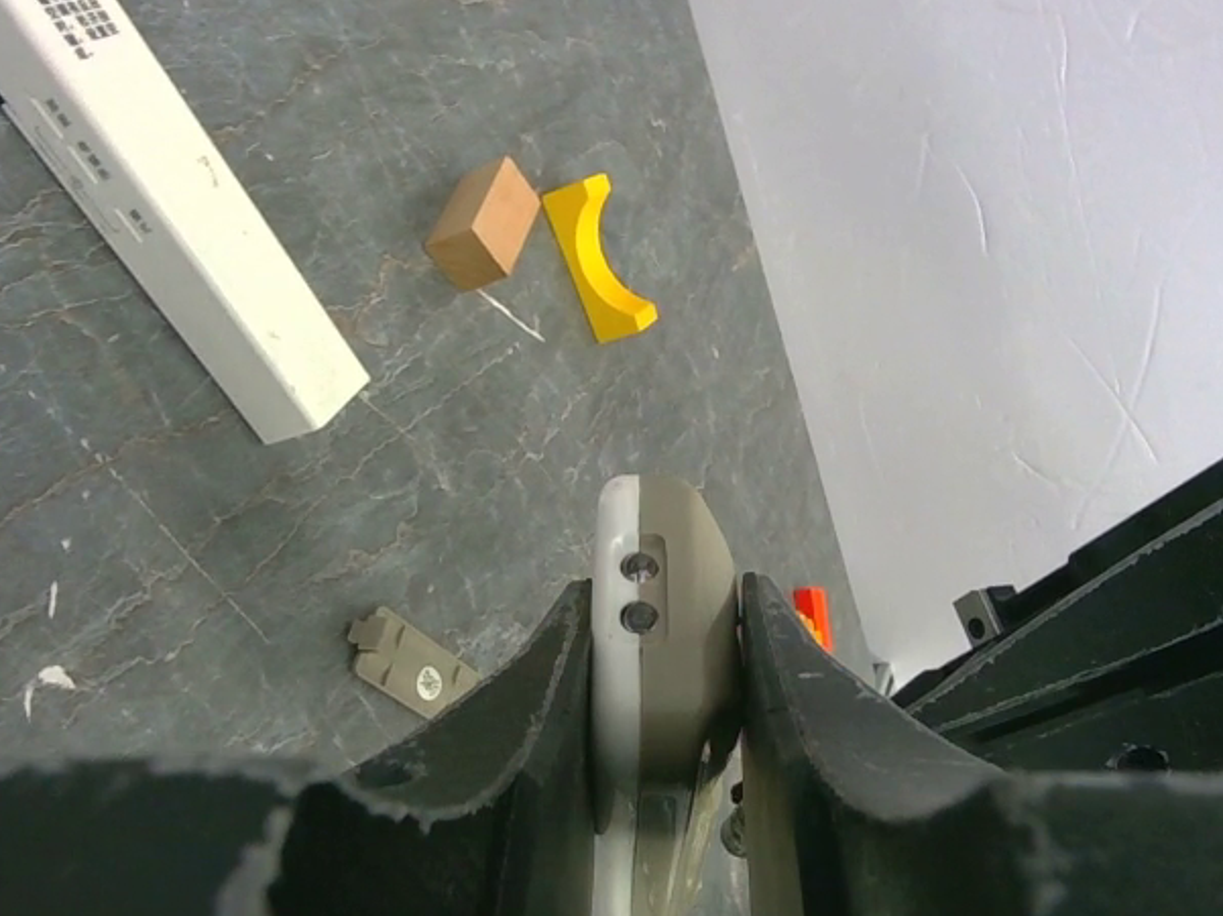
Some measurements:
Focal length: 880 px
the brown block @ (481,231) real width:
0.033 m
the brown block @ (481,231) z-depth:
0.326 m
